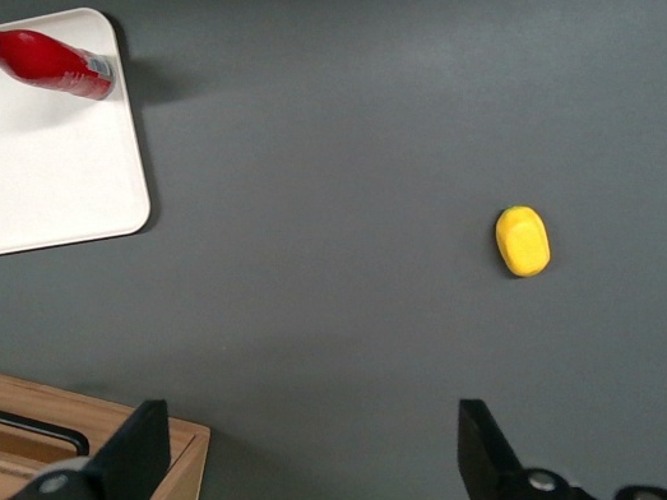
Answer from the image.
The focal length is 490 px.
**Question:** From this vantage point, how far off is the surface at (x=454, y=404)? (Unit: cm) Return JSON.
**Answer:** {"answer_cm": 61.0}

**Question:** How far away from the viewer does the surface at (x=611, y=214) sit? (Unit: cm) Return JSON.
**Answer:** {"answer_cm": 55.8}

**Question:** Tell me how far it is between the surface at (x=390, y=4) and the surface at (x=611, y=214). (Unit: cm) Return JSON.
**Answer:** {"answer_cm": 34.7}

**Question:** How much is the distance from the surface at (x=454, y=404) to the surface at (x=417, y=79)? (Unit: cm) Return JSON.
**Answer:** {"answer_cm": 39.3}

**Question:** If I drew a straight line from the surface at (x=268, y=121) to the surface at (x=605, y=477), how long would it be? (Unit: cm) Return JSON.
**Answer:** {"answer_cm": 60.3}

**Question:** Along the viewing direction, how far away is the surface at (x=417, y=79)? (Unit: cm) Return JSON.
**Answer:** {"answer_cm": 54.9}

